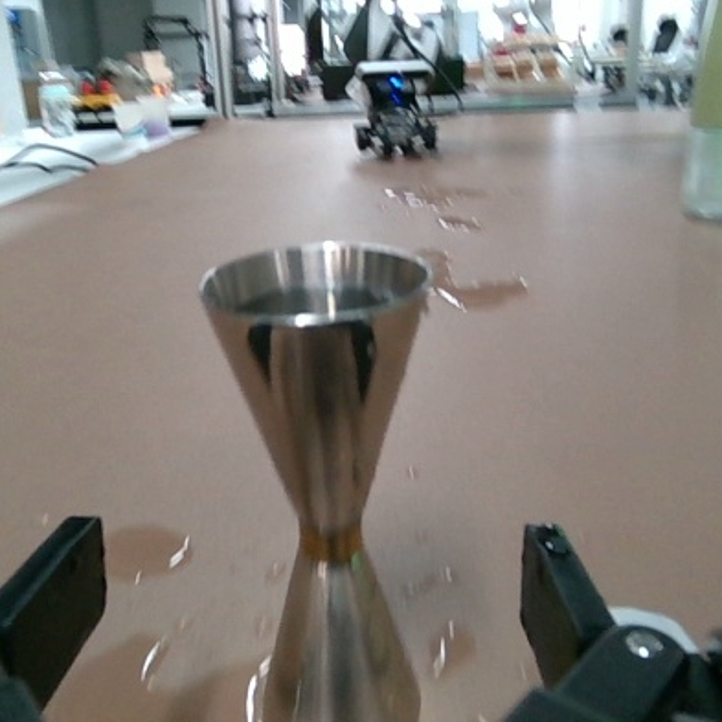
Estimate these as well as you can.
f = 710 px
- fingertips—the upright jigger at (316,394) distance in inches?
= 2.0
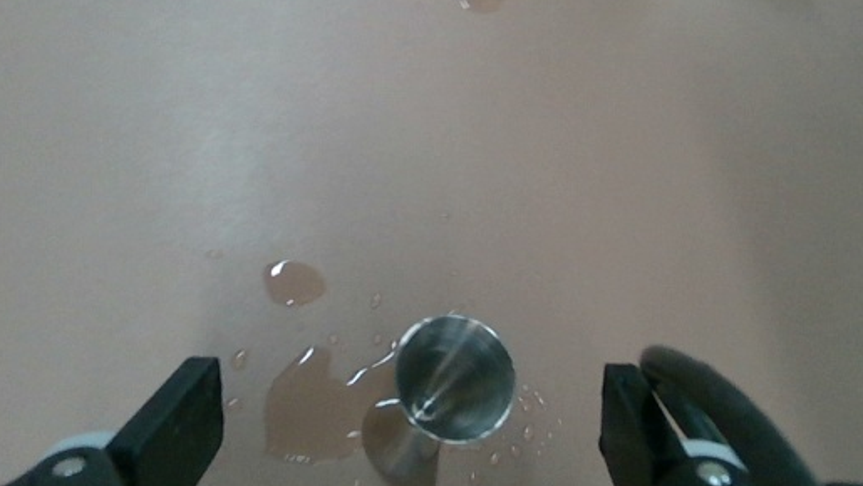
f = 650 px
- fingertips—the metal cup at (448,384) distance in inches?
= 4.2
